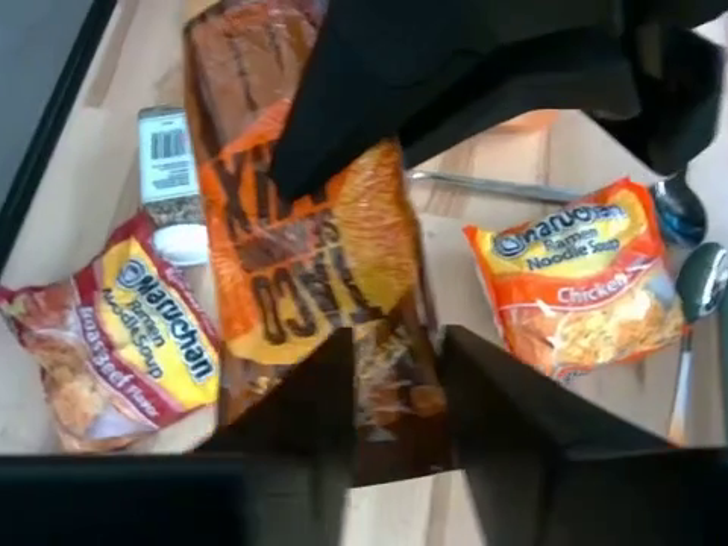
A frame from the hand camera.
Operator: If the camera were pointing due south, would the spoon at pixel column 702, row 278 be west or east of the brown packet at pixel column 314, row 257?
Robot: west
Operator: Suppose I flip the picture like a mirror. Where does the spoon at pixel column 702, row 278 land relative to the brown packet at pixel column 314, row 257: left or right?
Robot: left
